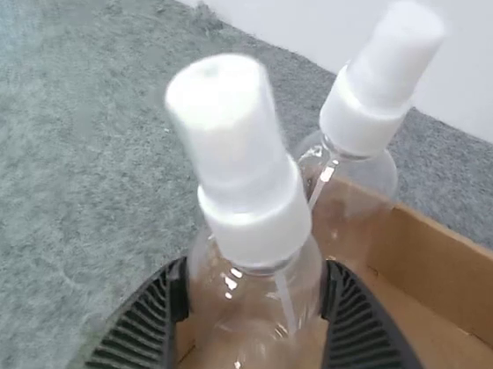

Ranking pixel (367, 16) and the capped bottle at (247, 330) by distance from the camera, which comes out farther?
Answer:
pixel (367, 16)
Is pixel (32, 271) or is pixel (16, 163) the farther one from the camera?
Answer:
pixel (16, 163)
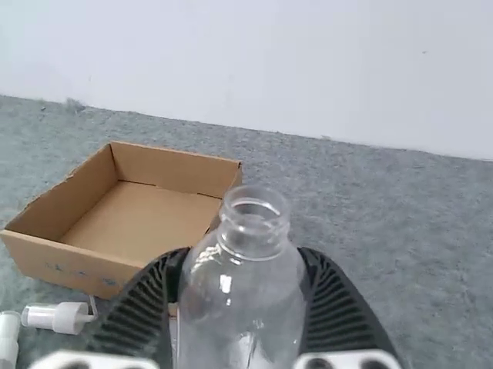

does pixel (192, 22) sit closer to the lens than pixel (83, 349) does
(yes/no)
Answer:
no
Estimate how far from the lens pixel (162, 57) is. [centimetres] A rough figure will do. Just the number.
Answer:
50
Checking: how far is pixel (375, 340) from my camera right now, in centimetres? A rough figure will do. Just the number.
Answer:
8
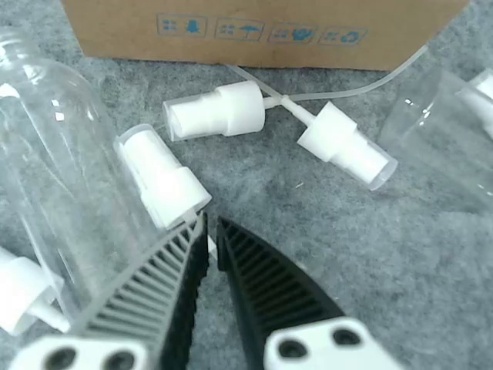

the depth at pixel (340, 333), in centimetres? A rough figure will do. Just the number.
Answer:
8
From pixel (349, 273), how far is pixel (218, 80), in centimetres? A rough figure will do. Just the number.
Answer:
10
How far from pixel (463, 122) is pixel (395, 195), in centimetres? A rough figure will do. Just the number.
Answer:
5
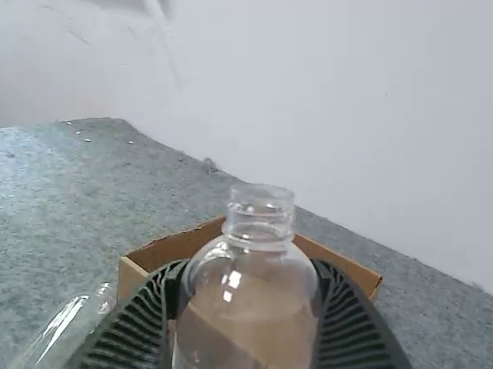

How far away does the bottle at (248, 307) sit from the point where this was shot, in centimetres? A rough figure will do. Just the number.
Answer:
10
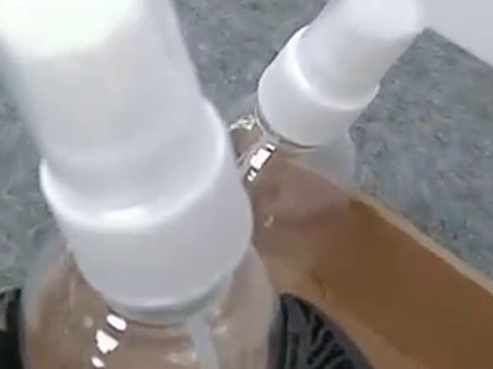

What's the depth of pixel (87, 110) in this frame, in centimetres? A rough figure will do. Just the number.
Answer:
7
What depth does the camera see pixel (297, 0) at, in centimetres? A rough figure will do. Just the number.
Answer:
37
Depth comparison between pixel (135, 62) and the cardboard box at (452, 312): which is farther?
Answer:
cardboard box at (452, 312)
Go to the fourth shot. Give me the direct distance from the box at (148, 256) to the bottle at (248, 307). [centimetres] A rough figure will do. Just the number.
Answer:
22
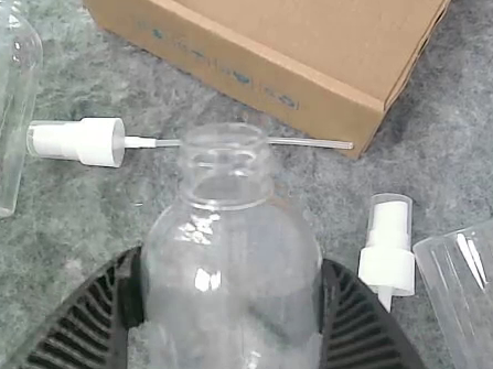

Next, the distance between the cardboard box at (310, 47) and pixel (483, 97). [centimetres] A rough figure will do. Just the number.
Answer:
9
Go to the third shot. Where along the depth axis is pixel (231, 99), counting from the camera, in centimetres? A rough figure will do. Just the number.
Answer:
15
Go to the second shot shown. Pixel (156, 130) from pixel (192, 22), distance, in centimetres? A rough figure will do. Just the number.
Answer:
16
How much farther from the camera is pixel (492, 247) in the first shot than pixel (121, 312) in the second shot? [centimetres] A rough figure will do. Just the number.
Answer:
14
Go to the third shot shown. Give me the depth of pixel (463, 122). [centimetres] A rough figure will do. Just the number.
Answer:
17
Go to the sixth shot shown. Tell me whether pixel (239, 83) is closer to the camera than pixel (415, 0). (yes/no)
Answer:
yes
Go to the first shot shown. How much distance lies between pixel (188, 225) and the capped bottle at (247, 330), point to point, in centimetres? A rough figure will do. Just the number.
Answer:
12
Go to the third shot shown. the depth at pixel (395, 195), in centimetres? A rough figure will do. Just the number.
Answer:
16
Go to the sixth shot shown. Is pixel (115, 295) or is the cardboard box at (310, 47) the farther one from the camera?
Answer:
cardboard box at (310, 47)
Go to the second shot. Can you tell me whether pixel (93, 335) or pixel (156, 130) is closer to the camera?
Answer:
pixel (93, 335)
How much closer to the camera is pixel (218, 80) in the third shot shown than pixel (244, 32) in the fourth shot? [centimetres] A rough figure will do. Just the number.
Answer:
39
